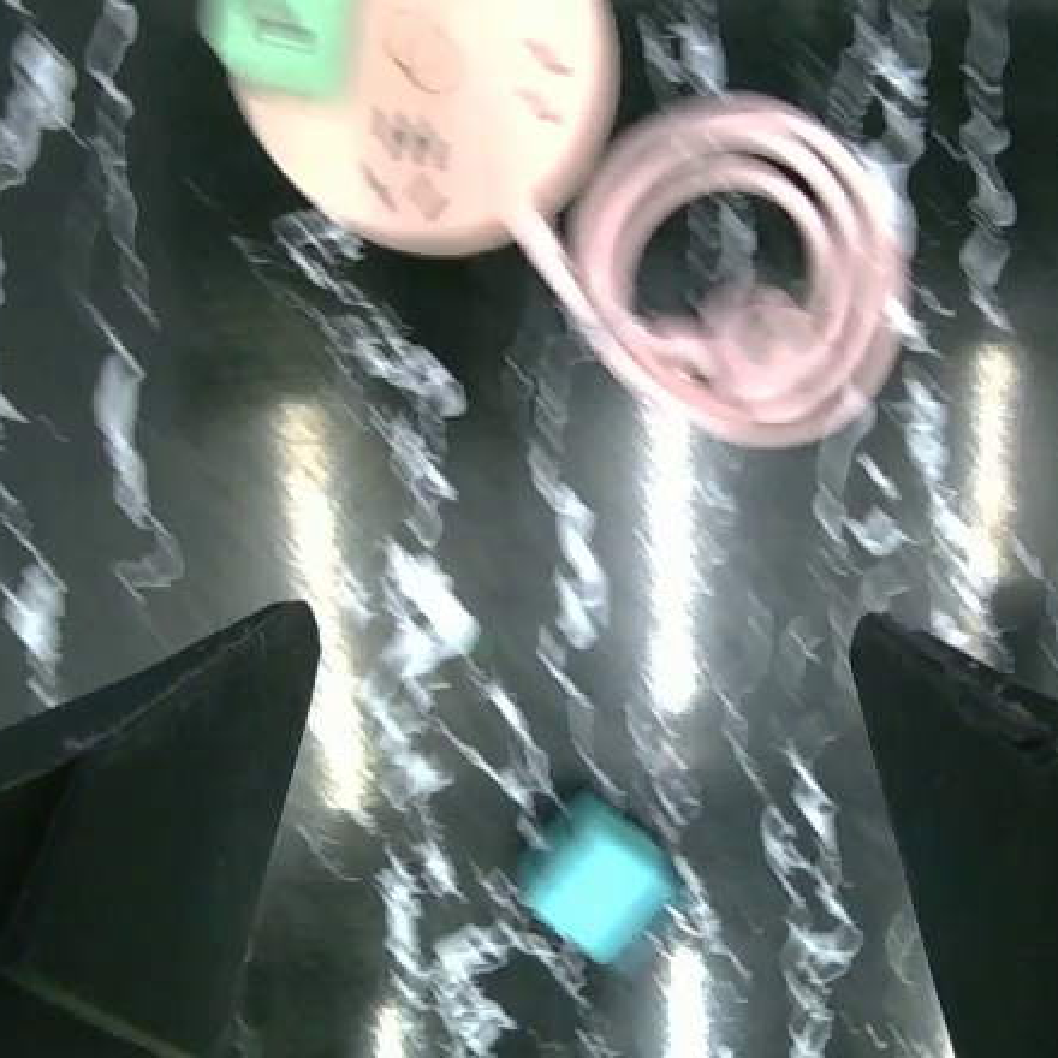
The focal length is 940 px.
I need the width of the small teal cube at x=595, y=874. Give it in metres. 0.048 m
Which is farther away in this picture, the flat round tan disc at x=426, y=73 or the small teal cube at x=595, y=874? The small teal cube.
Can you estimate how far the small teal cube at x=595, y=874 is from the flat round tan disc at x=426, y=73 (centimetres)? Approximately 25.8 cm.
